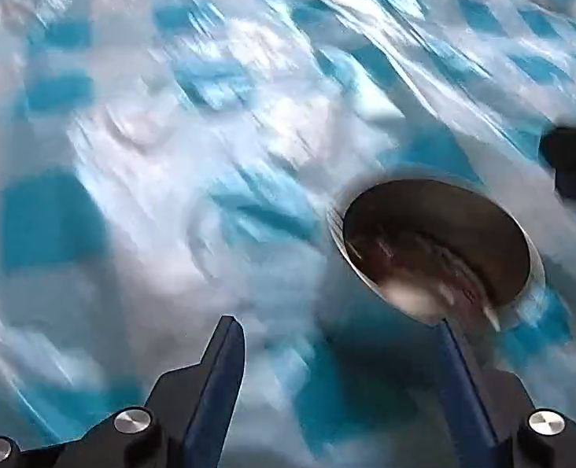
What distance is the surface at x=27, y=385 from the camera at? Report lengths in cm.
16.6 centimetres
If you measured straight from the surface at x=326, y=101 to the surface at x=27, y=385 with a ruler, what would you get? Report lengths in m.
0.262 metres
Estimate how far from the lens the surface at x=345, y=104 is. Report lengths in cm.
33.4 centimetres
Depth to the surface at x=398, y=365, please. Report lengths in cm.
20.0 centimetres
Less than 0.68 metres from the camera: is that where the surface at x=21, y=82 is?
yes
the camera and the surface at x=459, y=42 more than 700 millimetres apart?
no
